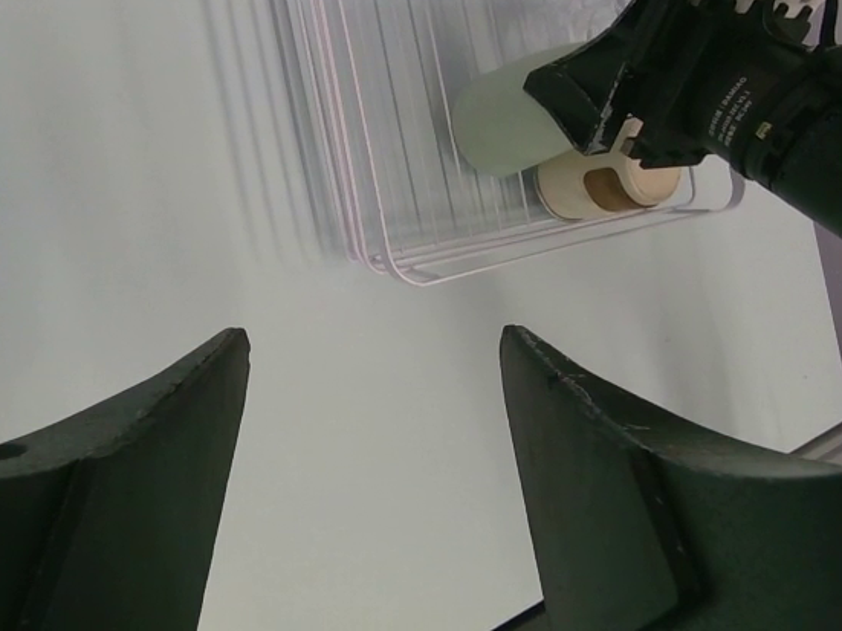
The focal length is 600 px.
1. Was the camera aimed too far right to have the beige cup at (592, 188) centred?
no
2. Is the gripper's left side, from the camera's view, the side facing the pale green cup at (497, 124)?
no
